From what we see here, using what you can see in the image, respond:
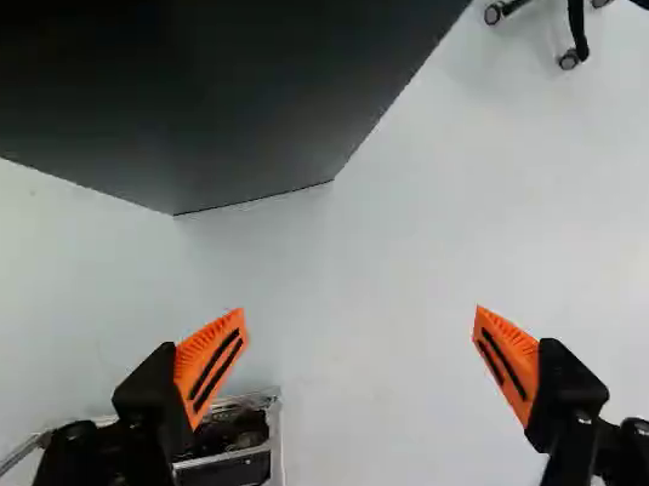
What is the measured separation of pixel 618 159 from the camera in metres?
1.14

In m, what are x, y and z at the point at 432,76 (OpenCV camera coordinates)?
(0.382, -0.586, 1.002)

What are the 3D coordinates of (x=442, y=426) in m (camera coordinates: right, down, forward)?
(0.411, 0.644, 0.950)

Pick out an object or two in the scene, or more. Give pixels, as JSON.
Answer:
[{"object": "dark fridge door", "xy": [191, 96]}]

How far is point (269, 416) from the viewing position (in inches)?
28.76

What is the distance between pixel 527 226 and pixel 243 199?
102.9cm

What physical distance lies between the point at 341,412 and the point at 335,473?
190 millimetres

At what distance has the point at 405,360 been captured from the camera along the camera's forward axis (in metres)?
0.94

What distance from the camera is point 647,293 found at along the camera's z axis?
1149 mm

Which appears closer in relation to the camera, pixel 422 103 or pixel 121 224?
pixel 121 224

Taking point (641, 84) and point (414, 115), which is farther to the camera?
point (641, 84)

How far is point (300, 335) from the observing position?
88.5 centimetres

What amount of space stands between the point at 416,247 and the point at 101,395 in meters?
0.98

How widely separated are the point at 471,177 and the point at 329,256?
1.960 ft

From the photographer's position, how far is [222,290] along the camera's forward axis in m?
0.85

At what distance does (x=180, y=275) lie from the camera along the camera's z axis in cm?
83.7

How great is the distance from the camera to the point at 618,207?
1.13 metres

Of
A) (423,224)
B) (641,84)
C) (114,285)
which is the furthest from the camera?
(641,84)
